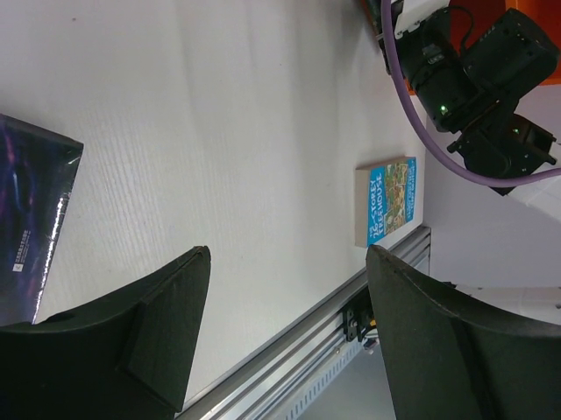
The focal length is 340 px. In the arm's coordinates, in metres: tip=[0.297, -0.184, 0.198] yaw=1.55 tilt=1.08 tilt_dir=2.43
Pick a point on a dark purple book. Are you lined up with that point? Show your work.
Dark purple book: pixel (39, 159)
Spot straight below the gripper: (112, 217)
Offset right in the picture ≈ -0.053 m
Offset up in the picture ≈ 0.044 m
Picture right, in the arm's axes = (cos(yaw), sin(yaw)) = (cos(1.55), sin(1.55)) = (0.021, 1.000)
Picture up, in the arm's axes = (-sin(yaw), cos(yaw)) = (-1.000, 0.021)
Move = offset right × picture right + offset up × picture up = -0.053 × (0.021, 1.000) + 0.044 × (-1.000, 0.021) = (-0.045, -0.052) m
New position = tip + move = (0.297, -0.184) + (-0.045, -0.052) = (0.252, -0.236) m
Length of the move = √((-0.045)² + (-0.052)²) = 0.069 m
Lined up (within 0.02 m)? 0.069 ≥ 0.02, so no
